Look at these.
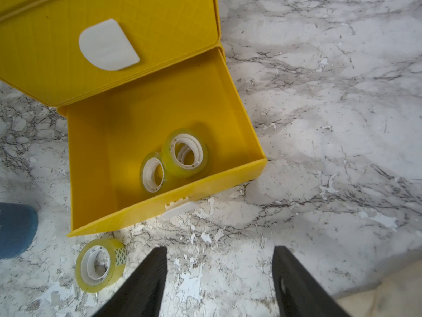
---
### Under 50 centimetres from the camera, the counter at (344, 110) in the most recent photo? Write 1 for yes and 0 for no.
1

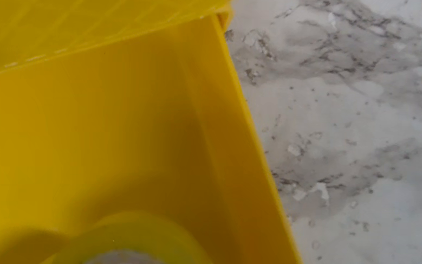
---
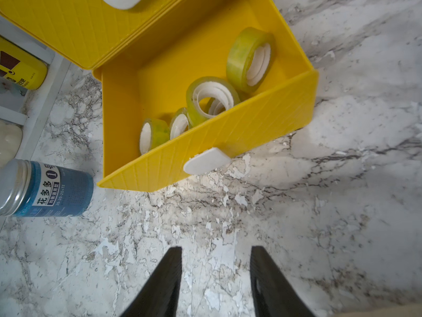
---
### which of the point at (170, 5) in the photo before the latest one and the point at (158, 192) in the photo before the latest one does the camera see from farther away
point at (158, 192) in the photo before the latest one

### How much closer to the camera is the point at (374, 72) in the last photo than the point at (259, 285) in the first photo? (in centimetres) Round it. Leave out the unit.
3

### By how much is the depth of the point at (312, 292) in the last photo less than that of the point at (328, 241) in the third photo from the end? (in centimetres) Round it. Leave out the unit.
5

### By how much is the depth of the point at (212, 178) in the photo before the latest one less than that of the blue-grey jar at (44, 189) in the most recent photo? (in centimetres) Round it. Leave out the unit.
4

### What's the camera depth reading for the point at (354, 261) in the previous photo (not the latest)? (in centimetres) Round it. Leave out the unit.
18

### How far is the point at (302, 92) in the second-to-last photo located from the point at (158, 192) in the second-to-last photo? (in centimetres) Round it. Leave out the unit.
8

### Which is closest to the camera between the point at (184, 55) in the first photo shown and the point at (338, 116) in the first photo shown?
point at (184, 55) in the first photo shown

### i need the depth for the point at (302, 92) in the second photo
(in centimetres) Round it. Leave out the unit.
19

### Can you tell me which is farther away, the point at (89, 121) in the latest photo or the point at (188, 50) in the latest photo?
point at (89, 121) in the latest photo

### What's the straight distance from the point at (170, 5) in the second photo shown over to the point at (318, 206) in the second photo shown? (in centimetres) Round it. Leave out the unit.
13

